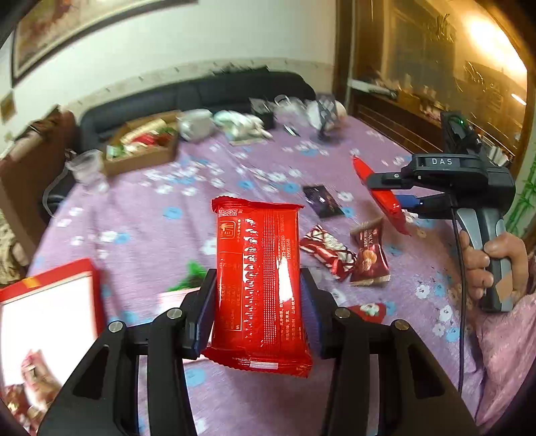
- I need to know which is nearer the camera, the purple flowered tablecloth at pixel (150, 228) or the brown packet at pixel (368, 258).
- The brown packet.
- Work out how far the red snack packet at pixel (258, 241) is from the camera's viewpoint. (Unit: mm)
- Roughly 117 mm.
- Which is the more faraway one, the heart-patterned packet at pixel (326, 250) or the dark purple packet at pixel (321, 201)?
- The dark purple packet.
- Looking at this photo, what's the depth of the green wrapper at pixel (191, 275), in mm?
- Roughly 192 mm.
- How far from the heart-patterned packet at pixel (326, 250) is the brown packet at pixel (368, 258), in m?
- Roughly 0.050 m.
